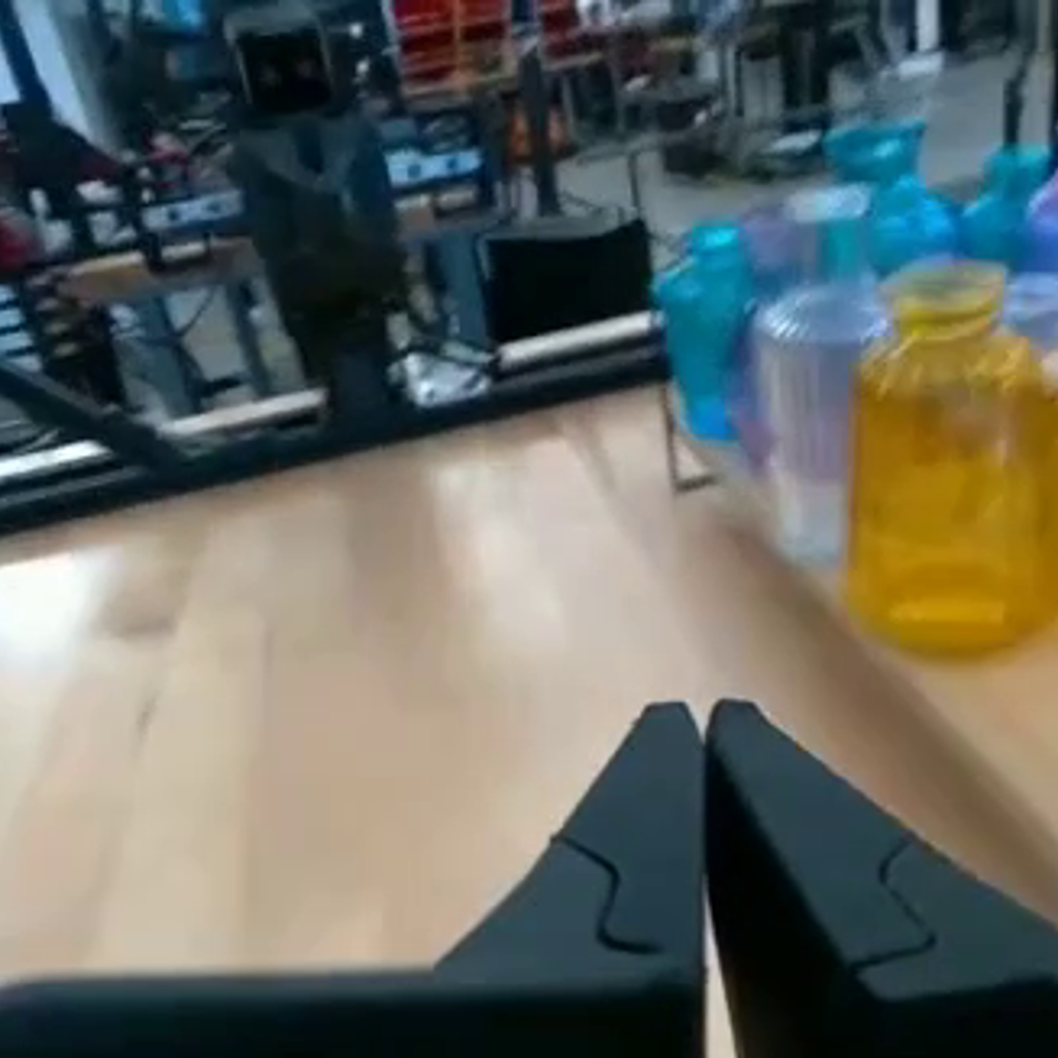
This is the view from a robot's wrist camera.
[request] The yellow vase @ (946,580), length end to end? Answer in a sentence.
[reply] It's 4.7 inches long.
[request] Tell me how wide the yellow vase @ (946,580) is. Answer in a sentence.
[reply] I'd put it at 2.2 inches.
